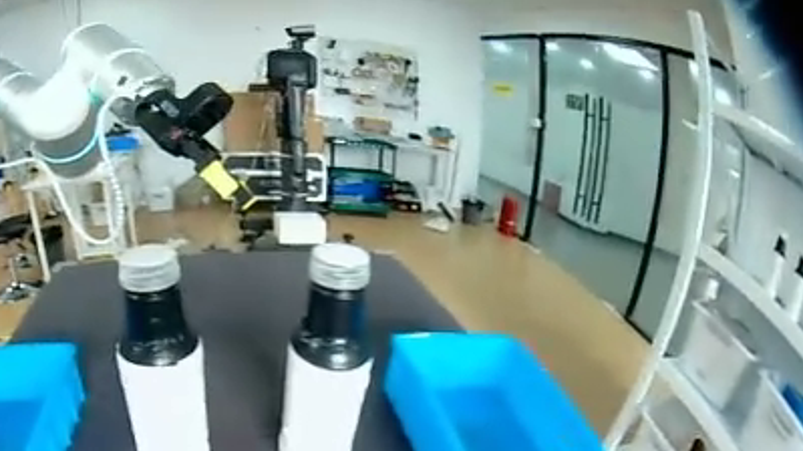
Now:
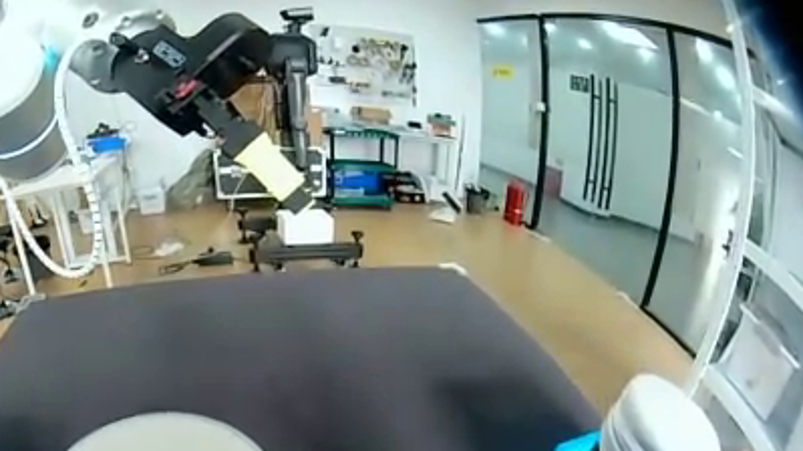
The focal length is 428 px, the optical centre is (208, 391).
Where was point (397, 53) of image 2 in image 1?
[401, 67]
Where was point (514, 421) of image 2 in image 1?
hidden
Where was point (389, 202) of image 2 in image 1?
[385, 209]
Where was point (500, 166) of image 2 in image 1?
[499, 178]
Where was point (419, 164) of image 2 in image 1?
[417, 174]
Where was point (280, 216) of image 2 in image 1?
[277, 218]
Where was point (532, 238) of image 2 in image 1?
[523, 249]
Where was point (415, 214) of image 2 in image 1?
[411, 222]
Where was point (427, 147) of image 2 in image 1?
[426, 159]
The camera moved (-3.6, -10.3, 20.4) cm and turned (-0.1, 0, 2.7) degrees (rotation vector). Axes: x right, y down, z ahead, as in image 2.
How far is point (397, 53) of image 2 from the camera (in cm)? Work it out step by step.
Match in image 1: (401, 67)
Lens distortion: too large to triangulate
Depth by eye ≈ 287.1 cm
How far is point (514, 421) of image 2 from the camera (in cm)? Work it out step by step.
Match in image 1: hidden, so can't triangulate
Depth by eye ≈ 32.3 cm
